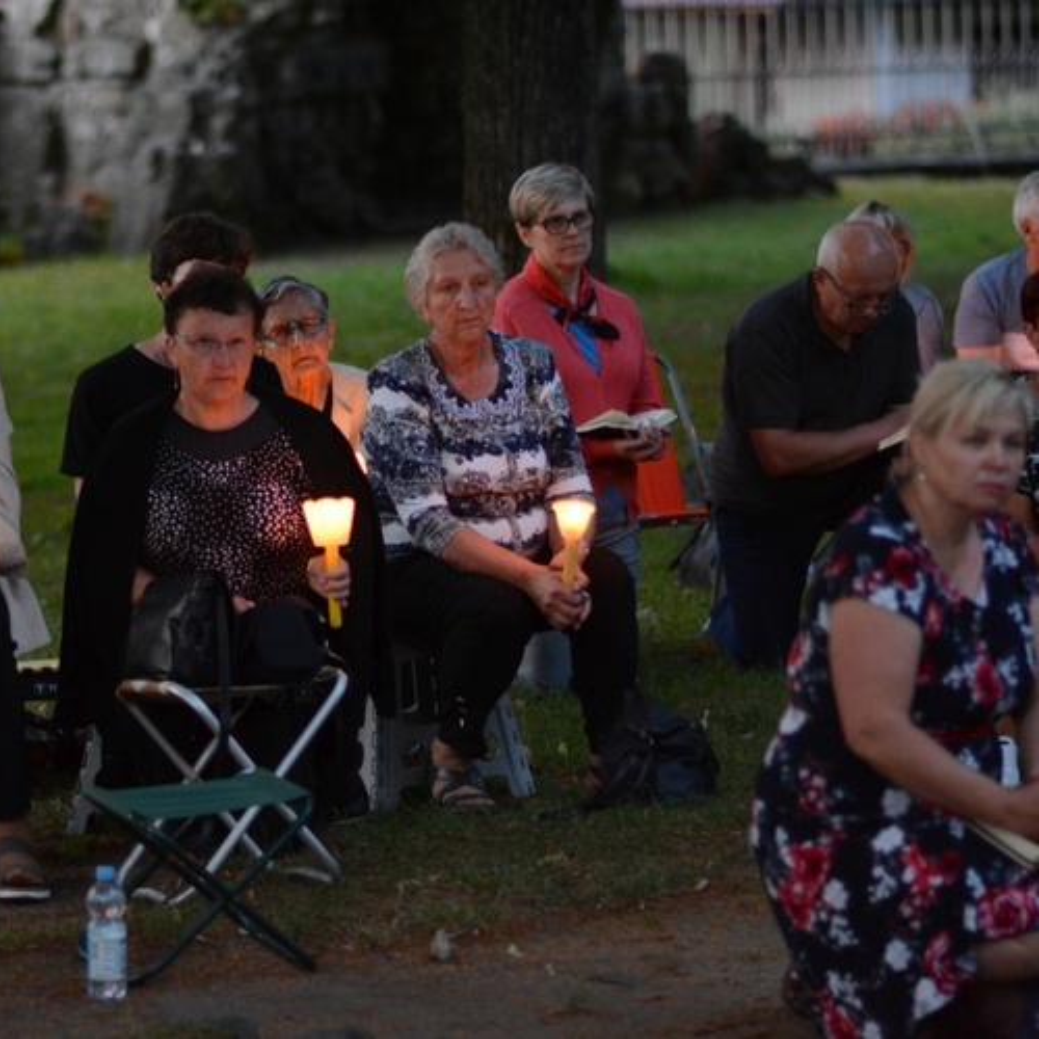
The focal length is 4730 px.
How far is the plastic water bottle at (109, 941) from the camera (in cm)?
929.2
